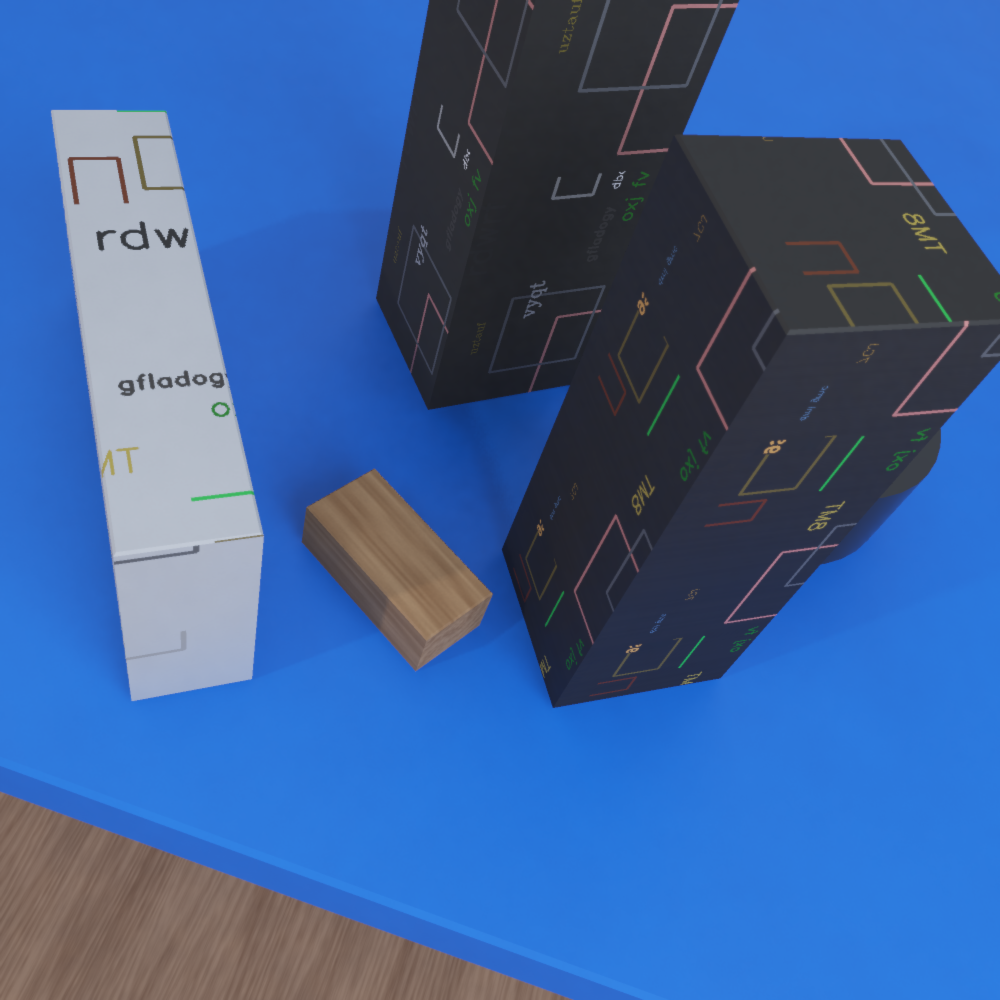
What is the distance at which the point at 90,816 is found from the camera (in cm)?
33.4

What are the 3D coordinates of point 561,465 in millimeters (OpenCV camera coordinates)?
(20, -11, 341)

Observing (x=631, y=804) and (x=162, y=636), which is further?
(x=631, y=804)

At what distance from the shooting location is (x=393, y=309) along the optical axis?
0.450m

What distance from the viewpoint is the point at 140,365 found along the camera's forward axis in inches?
12.01

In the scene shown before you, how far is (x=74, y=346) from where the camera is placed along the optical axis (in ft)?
1.364

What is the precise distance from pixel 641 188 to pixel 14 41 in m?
0.341

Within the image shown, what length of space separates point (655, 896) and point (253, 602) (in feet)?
0.526

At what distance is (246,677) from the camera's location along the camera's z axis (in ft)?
1.144

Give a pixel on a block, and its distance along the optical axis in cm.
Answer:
(395, 568), 36.1 cm

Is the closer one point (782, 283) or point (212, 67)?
point (782, 283)

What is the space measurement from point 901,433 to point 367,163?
33.9 centimetres

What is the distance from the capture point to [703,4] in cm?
32.0

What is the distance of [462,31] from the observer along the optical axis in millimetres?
340

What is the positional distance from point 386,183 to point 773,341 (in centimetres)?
33.6

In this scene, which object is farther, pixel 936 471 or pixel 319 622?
pixel 936 471

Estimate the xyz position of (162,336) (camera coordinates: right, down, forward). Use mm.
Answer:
(-101, -49, 313)

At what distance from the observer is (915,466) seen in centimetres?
41.4
